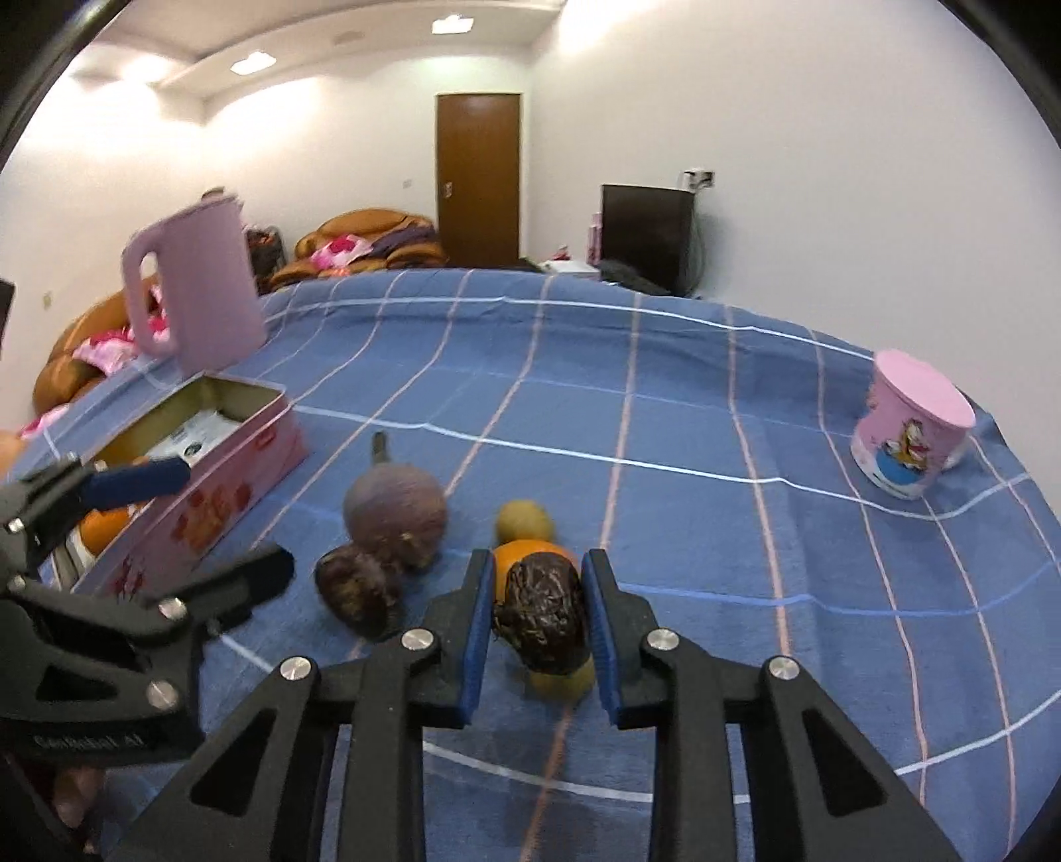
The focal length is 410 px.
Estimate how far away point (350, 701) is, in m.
0.06
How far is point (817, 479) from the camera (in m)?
0.23
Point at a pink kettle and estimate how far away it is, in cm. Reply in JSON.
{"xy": [211, 304], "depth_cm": 34.5}
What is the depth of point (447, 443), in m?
0.26
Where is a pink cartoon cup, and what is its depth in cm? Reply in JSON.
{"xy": [882, 444], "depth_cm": 22.0}
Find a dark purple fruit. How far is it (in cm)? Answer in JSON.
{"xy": [396, 507], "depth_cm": 15.7}
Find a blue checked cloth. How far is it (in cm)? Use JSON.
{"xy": [680, 435], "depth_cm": 27.3}
